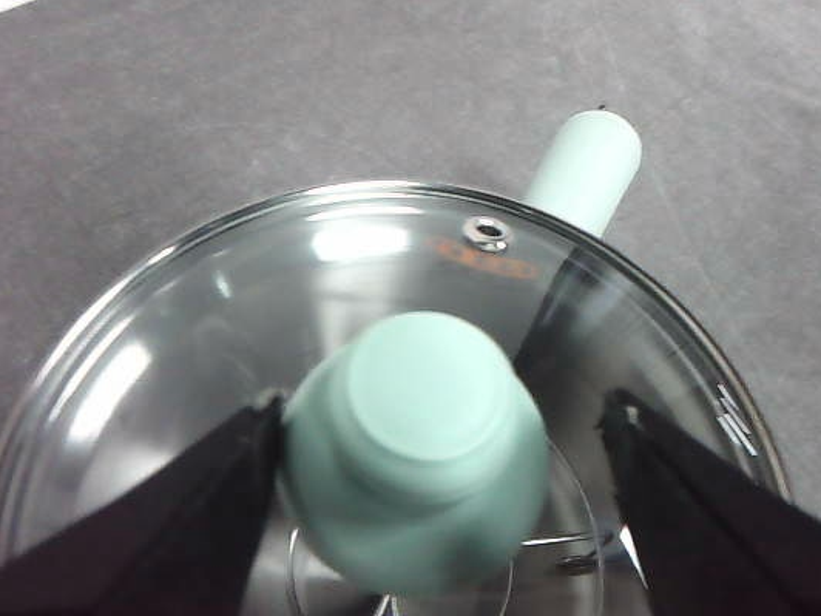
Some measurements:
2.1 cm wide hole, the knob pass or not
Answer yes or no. no
